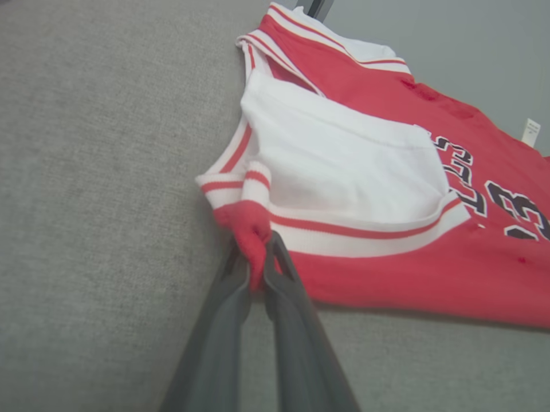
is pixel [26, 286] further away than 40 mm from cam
yep
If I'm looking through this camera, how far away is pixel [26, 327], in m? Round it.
0.08 m
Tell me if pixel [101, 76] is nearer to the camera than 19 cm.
yep
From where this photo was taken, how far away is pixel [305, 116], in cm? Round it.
17 cm
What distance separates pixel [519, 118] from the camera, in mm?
771 mm
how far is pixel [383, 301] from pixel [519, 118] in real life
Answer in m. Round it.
0.93 m
